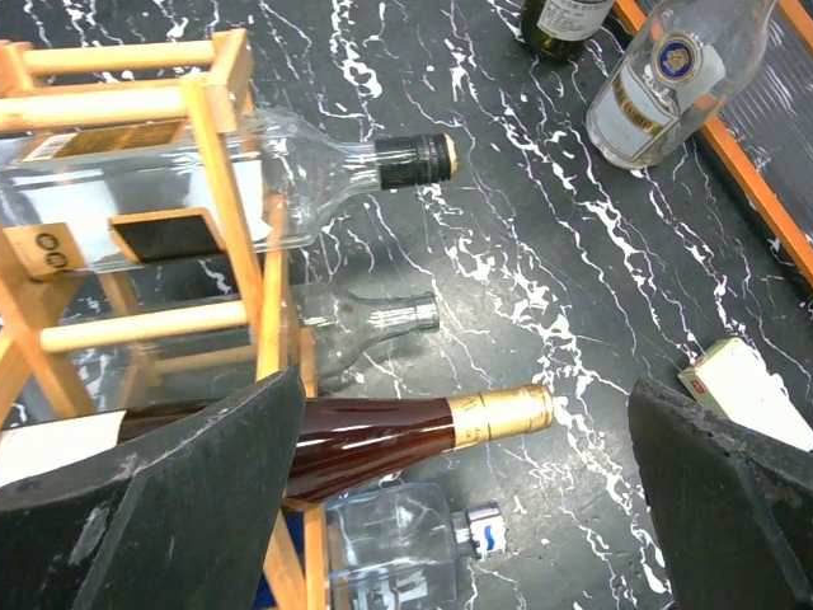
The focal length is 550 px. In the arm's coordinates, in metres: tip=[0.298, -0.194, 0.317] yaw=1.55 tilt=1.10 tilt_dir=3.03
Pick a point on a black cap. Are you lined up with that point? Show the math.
Black cap: at (413, 162)
Where the gripper would land, going straight down: (411, 402)
Gap right in the picture ≈ -0.004 m
Gap up in the picture ≈ 0.135 m
Picture right, in the arm's axes = (cos(yaw), sin(yaw)) = (cos(1.55), sin(1.55)) = (0.021, 1.000)
Picture up, in the arm's axes = (-sin(yaw), cos(yaw)) = (-1.000, 0.021)
Move = gap right × picture right + gap up × picture up = -0.004 × (0.021, 1.000) + 0.135 × (-1.000, 0.021) = (-0.135, -0.001) m
New position = tip + move = (0.298, -0.194) + (-0.135, -0.001) = (0.163, -0.195) m
Distance to move = √((-0.135)² + (-0.001)²) = 0.135 m
Lined up (within 0.02 m)? 0.135 ≥ 0.02, so no
